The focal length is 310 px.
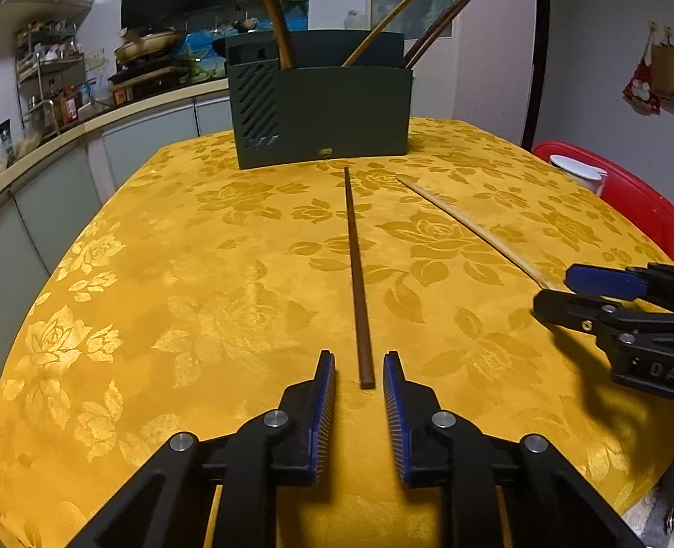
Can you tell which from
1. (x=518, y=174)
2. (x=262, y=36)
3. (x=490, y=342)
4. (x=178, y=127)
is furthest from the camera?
(x=178, y=127)

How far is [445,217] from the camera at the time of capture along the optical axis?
0.233 metres

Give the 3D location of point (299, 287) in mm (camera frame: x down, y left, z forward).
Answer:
(8, 21, 172)

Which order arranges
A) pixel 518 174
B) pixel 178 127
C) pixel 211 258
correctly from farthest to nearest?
1. pixel 178 127
2. pixel 518 174
3. pixel 211 258

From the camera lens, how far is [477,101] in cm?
75.4

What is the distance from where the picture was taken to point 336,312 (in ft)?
0.514

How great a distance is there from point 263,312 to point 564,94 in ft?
7.815

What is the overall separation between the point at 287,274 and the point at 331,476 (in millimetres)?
118

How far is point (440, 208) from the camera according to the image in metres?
0.246

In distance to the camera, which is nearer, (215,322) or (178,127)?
(215,322)

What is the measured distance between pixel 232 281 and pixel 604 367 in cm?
22.4

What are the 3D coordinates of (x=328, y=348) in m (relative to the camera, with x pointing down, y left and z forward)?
(0.034, 0.004, 0.139)

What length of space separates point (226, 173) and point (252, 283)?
21.7 centimetres

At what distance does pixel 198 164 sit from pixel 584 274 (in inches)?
17.42

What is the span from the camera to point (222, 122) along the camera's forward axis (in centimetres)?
87.6

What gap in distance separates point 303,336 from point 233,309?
4.4 centimetres

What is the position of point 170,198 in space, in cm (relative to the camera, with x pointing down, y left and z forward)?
(-8.2, 18.0, 28.8)

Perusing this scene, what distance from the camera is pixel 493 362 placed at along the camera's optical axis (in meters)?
0.127

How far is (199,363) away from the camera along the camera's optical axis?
132mm

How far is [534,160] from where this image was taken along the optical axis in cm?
39.8

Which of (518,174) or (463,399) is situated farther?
(518,174)

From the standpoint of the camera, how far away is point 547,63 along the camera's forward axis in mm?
1392

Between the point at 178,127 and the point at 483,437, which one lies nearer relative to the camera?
the point at 483,437
